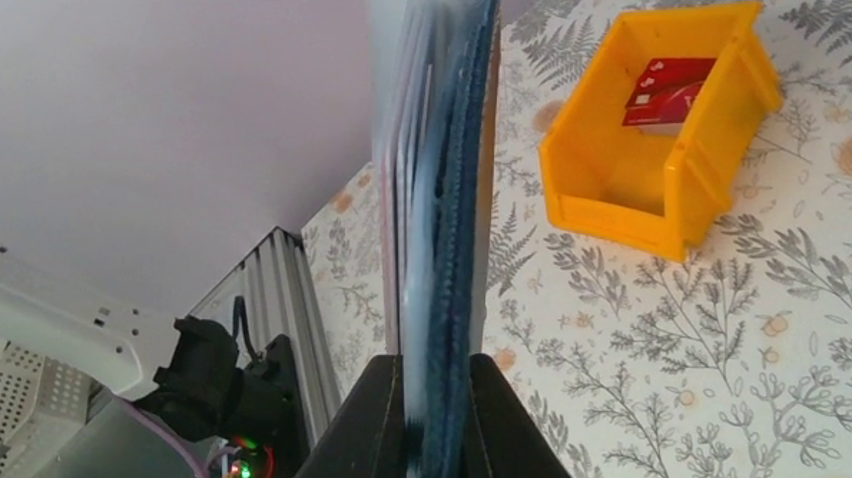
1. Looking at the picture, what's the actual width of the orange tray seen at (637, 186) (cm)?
13.0 cm.
